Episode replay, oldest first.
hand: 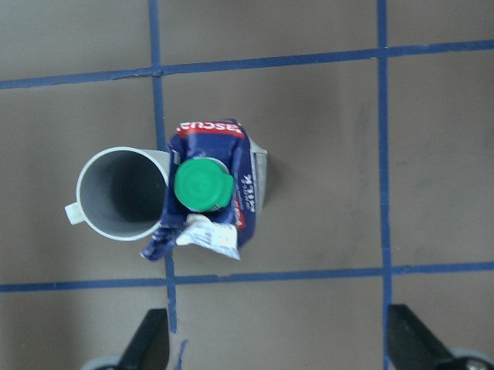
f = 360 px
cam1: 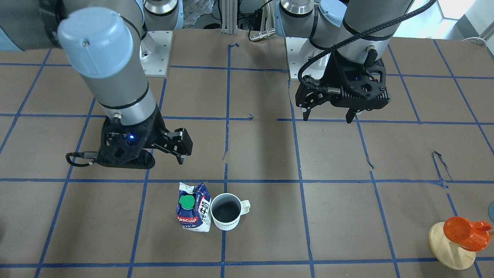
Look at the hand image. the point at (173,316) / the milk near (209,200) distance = 260 mm
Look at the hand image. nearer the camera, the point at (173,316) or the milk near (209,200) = the milk near (209,200)
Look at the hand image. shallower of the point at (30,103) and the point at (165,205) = the point at (165,205)
